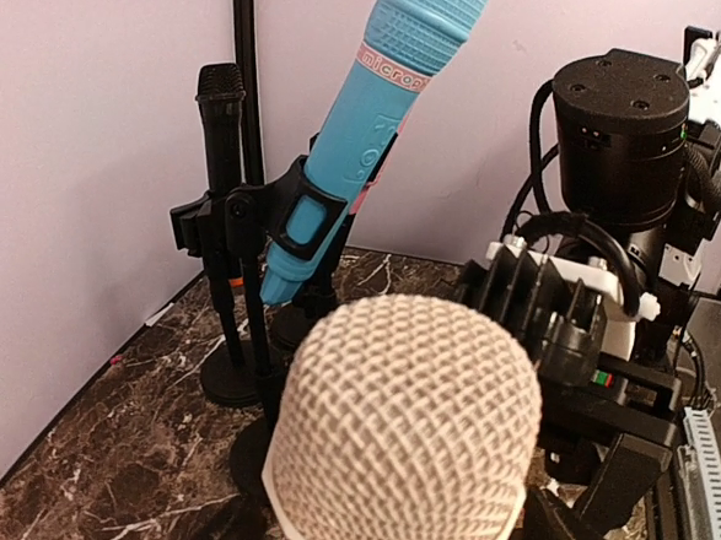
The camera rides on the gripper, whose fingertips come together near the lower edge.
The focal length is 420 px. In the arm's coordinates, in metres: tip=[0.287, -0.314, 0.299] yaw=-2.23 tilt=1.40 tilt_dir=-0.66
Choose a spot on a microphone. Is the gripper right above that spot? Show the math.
Microphone: at (402, 444)
Spot straight below the gripper: (393, 516)
Error right in the picture ≈ 0.000 m
Error up in the picture ≈ -0.009 m (measured parallel to the ground, though from here the point appears above the landing spot)
Picture right, in the arm's axes = (cos(yaw), sin(yaw)) = (cos(-2.23), sin(-2.23)) = (-0.612, -0.790)
Picture up, in the arm's axes = (-sin(yaw), cos(yaw)) = (0.790, -0.612)
Move = error right × picture right + error up × picture up = 0.000 × (-0.612, -0.790) + (-0.009) × (0.790, -0.612) = (-0.007, 0.006) m
Goal = tip + move = (0.287, -0.314) + (-0.007, 0.006) = (0.280, -0.308) m
Distance to move = √((-0.007)² + 0.006²) = 0.009 m
Lined up (within 0.02 m)? 0.009 < 0.02, so yes
